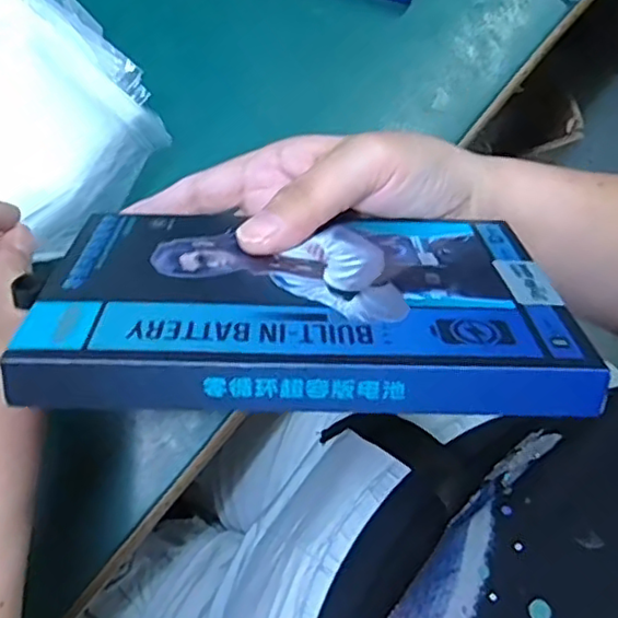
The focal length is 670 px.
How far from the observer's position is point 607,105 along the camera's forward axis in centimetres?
112.4

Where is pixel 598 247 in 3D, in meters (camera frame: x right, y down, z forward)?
(0.124, -0.027, 0.288)

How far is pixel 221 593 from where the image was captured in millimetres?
428

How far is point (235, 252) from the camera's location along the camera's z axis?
23.2 centimetres

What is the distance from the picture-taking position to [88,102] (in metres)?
0.329

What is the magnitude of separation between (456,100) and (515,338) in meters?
0.199

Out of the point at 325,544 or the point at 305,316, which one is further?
the point at 325,544

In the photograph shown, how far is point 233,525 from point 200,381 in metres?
0.354

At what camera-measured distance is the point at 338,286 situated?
217 mm

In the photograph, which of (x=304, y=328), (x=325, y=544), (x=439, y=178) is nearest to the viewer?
(x=304, y=328)

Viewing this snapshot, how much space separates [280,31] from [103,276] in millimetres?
201

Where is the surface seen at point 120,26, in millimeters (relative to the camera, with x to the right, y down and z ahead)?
(-105, -157, 351)

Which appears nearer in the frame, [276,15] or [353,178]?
[353,178]

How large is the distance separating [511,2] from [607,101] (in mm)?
873

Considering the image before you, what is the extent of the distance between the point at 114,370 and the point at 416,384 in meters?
0.082

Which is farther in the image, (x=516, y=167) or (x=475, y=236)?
(x=516, y=167)

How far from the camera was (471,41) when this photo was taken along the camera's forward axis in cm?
36.0

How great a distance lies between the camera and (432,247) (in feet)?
0.796

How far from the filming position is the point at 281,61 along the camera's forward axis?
0.347m

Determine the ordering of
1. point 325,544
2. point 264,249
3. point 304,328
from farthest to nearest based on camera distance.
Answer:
1. point 325,544
2. point 264,249
3. point 304,328

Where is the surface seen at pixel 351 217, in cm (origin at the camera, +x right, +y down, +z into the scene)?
(1.7, -3.7, 25.9)

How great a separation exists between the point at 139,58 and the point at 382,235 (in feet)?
0.620

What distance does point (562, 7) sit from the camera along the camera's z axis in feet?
1.204
